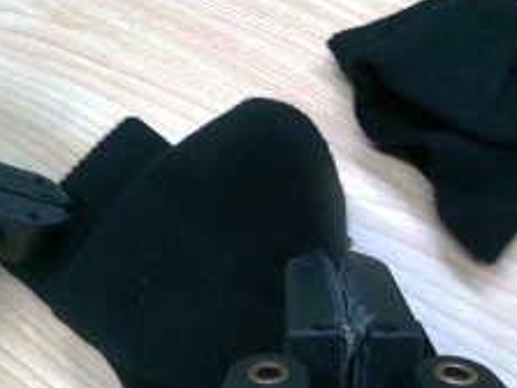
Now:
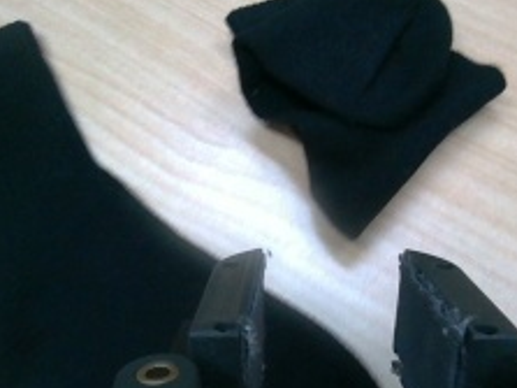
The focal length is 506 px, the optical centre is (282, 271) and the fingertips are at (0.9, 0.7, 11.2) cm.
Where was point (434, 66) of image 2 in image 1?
out of view
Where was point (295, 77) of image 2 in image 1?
[421, 96]
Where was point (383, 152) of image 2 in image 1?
out of view
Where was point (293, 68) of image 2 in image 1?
[418, 86]
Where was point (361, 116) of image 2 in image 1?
[494, 135]
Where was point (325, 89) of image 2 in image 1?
[453, 107]
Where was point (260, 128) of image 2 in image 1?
[369, 151]
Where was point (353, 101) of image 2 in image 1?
[483, 119]
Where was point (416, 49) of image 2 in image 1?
out of view
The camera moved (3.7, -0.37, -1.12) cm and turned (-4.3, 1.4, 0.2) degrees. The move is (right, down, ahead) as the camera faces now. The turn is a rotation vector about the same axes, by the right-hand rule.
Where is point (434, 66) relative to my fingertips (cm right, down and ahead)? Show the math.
Match in image 1: out of view, so can't triangulate
Estimated depth ≈ 18.1 cm
Right of the camera = (x - centre x) * depth / focal length = (434 - 282) * 18.1 / 506 = 5.4 cm
Down from the camera = (y - centre y) * depth / focal length = (66 - 271) * 18.1 / 506 = -7.3 cm
Offset = (right, down, depth) - fingertips = (5.4, -7.3, 18.1) - (0.9, 0.7, 11.2) = (4.5, -8.0, 6.9) cm
Is that point where the fingertips would close? no
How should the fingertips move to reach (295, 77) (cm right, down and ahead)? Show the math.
Match in image 1: (421, 96)
Lens distortion: small
Without the rotation = (421, 96) rotated by (4.3, -1.4, -0.2) degrees = (411, 53)
Disparity in x = 411 - 295 = 116 px
Pixels from centre = 411 - 282 = 129 px
Depth = (focal length * move right - pixels from centre * move ahead) / disparity = (506 * 3.7 - 129 * (-1.12)) / 116 = (1872.2 - (-144.48)) / 116 = 2016.68 / 116 = 17.4 cm
Right of the camera = (x - centre x) * depth / focal length = (295 - 282) * 17.4 / 506 = 0.4 cm
Down from the camera = (y - centre y) * depth / focal length = (77 - 271) * 17.4 / 506 = -6.7 cm
Offset = (right, down, depth) - fingertips = (0.4, -6.7, 17.4) - (0.9, 0.7, 11.2) = (-0.5, -7.4, 6.2) cm
Is that point where the fingertips would close? no
